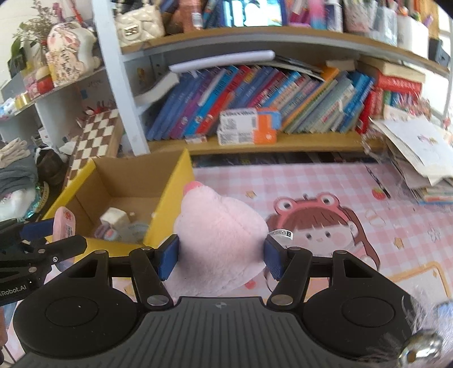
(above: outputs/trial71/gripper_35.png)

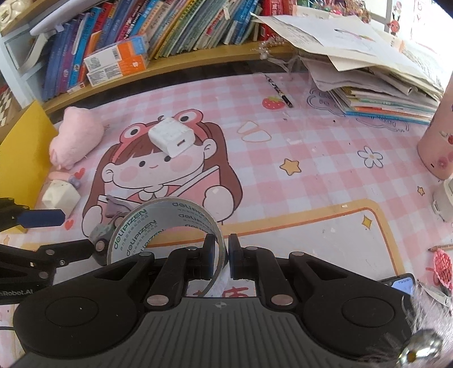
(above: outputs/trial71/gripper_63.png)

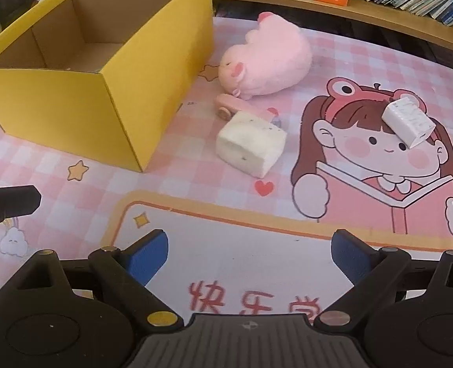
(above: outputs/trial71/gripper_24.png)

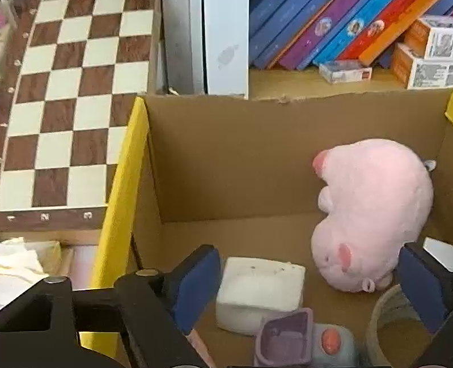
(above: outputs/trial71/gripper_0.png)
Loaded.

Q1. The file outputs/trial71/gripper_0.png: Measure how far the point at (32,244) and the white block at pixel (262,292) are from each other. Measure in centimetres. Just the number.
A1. 17.9

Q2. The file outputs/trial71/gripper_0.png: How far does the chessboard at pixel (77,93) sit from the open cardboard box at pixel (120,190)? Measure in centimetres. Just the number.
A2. 16.5

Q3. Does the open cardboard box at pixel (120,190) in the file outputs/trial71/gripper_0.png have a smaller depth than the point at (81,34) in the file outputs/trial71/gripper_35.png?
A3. yes

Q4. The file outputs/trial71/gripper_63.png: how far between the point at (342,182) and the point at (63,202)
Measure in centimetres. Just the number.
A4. 35.3

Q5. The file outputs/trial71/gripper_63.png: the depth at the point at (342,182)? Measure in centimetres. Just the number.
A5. 22.0

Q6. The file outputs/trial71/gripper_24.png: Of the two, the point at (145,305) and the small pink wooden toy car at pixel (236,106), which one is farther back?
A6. small pink wooden toy car at pixel (236,106)

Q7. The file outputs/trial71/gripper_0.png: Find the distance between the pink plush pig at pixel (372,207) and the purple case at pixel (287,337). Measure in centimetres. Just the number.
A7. 10.0

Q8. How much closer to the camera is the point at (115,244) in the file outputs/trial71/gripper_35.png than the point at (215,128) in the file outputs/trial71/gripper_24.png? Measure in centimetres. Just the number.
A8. 7.0

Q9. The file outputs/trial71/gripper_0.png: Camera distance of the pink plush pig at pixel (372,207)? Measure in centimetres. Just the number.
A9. 25.8

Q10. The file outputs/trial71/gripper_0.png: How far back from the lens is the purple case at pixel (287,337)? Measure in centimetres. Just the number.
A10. 22.0

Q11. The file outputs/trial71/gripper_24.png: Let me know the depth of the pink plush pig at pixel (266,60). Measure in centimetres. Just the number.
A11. 27.9

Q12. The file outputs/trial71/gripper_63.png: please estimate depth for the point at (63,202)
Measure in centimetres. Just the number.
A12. 22.3

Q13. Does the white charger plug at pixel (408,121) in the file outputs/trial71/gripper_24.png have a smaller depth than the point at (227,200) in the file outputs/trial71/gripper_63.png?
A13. no

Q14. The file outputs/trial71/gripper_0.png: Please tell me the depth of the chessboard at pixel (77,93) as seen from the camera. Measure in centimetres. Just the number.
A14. 33.5

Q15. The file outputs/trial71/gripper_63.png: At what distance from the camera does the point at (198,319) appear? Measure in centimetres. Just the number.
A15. 4.7

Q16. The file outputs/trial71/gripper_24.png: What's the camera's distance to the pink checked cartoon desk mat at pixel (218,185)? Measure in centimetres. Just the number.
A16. 26.5

